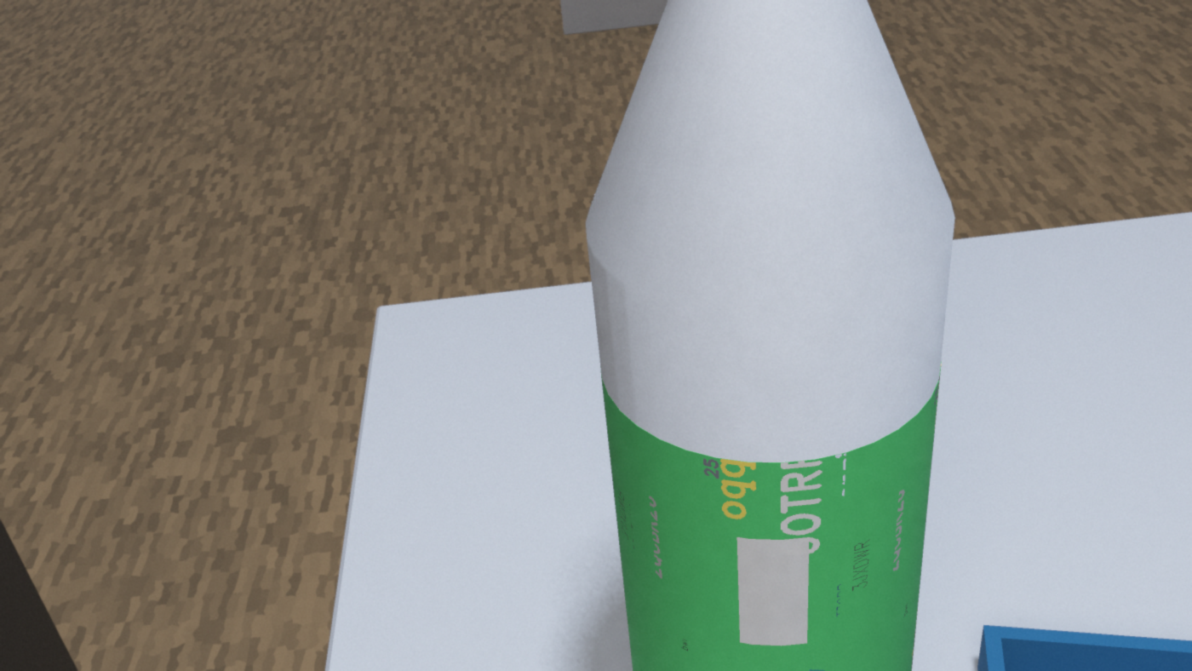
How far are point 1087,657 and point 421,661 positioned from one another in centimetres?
21.1

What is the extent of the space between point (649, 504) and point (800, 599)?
0.128 feet

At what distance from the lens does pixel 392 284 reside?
2.399m

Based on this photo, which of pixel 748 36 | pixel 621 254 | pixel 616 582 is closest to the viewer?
pixel 748 36

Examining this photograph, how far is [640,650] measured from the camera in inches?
11.81

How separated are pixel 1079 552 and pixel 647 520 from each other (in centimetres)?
21.6

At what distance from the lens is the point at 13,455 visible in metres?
2.040

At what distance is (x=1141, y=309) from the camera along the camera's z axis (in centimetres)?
52.3

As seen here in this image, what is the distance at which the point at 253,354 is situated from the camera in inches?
87.92

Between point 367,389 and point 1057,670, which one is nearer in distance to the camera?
point 1057,670

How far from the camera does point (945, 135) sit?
2.732 m

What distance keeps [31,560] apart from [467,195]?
125.0 cm

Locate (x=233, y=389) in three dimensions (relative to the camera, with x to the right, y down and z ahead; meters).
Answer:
(-0.661, 0.099, 2.144)

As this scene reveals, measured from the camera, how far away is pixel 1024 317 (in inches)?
20.71

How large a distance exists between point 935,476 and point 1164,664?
0.113m

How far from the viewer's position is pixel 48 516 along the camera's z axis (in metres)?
1.898

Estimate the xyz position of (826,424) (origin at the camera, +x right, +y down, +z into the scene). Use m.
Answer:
(0.045, 0.017, 0.231)

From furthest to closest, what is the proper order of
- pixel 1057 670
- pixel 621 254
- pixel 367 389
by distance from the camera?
pixel 367 389 → pixel 1057 670 → pixel 621 254

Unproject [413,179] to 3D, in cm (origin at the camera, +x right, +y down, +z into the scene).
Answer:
(-43.4, -37.1, 279.2)

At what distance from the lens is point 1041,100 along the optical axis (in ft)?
9.316

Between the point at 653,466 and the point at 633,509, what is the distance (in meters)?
0.021

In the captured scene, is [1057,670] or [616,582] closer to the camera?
[1057,670]
